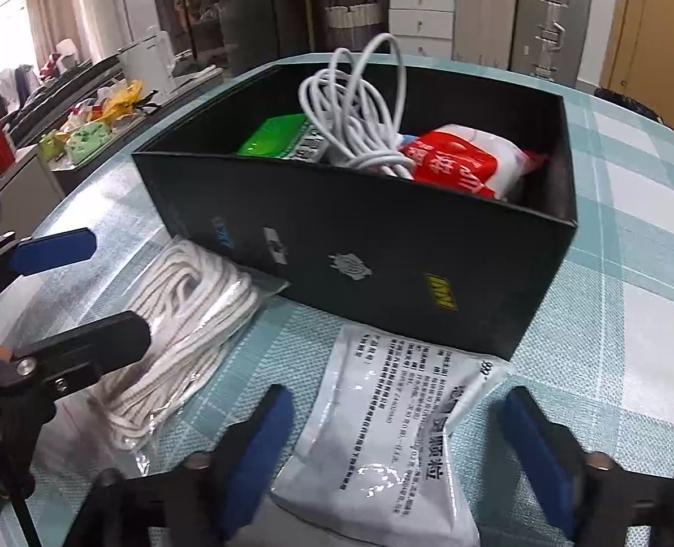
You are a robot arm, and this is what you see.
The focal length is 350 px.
Determine whether the green packet at pixel x=269, y=136 is located at a distance greater than 8.3 centimeters from the camera.
Yes.
What is the true 3D distance from the box at pixel x=383, y=252 to point x=166, y=352? No need to be exact.
About 9 centimeters.
Locate the red packet and estimate the distance from the camera (cm).
x=456, y=161, 13 centimeters
